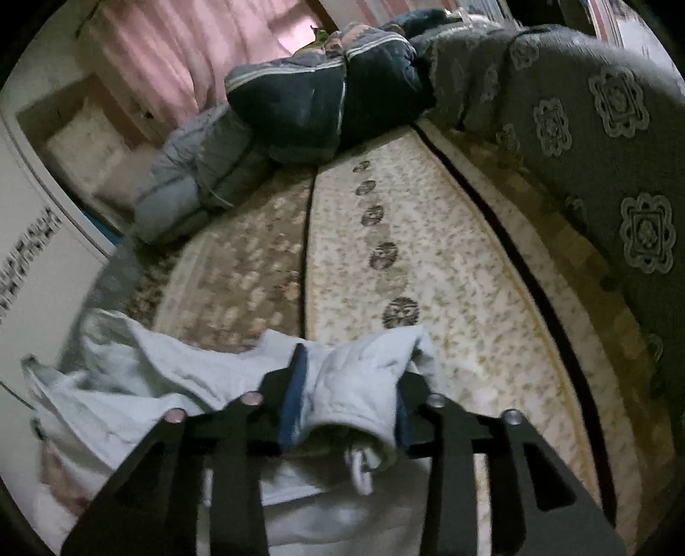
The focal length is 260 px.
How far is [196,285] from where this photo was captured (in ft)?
2.124

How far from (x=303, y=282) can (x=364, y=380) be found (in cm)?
34.7

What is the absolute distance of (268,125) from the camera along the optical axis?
2.105 ft

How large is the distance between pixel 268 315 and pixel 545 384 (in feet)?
1.297

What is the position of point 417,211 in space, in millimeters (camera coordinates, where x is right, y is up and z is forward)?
(119, 111, 403)

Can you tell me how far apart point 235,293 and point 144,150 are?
1807mm

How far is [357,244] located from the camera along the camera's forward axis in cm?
43.0

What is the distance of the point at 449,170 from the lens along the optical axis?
41.2cm

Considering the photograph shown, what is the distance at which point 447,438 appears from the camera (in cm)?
5.8

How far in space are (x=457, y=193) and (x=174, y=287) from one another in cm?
83.3

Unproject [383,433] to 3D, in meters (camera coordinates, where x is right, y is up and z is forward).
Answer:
(0.013, -0.050, 0.076)

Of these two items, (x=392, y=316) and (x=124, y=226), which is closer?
(x=392, y=316)

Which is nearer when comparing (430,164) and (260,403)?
(260,403)

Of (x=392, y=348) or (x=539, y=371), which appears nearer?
(x=392, y=348)

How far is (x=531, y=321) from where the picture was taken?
220mm

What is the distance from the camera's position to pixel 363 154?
63.6 cm

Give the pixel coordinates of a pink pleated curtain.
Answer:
[193,60]

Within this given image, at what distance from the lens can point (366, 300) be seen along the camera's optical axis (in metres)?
0.353
